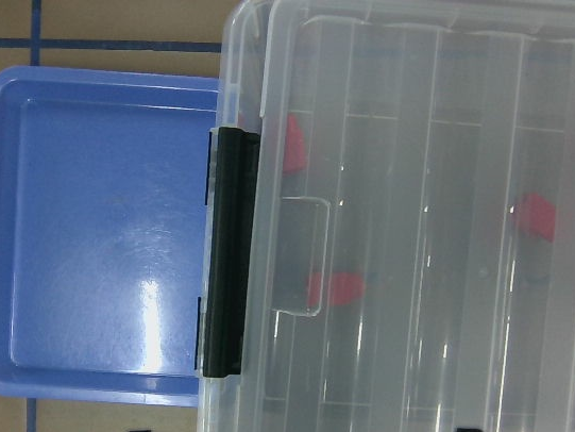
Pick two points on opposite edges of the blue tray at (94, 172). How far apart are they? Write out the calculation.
Real span ≈ 33.1 cm
Edges: (81, 398), (102, 72)
Apparent span = √((102 − 81)² + (398 − 72)²) = 327 px
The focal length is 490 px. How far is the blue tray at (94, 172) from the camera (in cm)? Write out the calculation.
Depth = focal length × real span / apparent span = 490 × 33.1 / 327 = 49.6 cm
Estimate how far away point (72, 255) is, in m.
0.519
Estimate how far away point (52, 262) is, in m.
0.519
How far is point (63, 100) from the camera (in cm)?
51.4
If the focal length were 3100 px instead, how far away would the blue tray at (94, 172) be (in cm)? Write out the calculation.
Depth = focal length × real span / apparent span = 3100 × 33.1 / 327 = 313.8 cm
